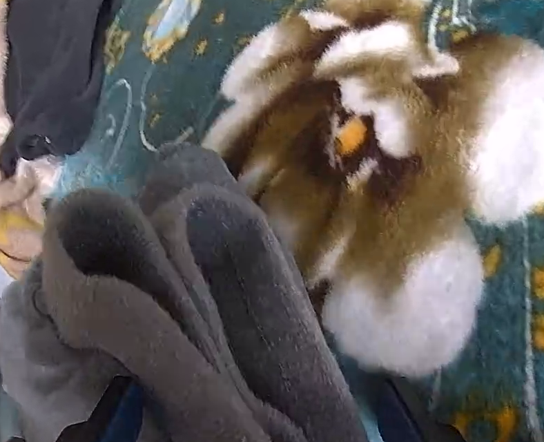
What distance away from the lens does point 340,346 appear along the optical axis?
127 millimetres

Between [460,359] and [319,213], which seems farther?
[319,213]

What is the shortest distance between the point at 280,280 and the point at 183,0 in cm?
22.7

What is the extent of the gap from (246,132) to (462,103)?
9.5cm

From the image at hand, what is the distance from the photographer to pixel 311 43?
160 millimetres

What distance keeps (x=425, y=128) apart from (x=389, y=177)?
19 mm

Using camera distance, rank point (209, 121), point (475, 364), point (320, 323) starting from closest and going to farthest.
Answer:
1. point (475, 364)
2. point (320, 323)
3. point (209, 121)

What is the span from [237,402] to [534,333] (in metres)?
0.077

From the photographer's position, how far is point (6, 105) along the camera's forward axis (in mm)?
388

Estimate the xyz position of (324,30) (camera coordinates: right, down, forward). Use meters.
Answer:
(0.021, -0.076, 0.156)

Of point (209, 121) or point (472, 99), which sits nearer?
point (472, 99)

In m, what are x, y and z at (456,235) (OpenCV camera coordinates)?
(0.049, 0.003, 0.106)

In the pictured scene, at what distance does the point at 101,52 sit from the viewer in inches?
14.12

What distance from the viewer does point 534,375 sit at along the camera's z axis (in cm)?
8.3

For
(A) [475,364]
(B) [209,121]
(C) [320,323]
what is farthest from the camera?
(B) [209,121]

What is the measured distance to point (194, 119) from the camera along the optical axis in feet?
0.703

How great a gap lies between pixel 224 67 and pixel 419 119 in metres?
0.115

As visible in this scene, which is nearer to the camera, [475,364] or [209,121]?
[475,364]

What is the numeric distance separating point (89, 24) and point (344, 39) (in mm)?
281

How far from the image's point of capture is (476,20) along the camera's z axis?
11.1 cm

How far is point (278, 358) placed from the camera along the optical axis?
0.113m

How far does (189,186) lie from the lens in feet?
0.462

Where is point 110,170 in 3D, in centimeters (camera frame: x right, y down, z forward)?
(-11.7, -3.9, 29.4)
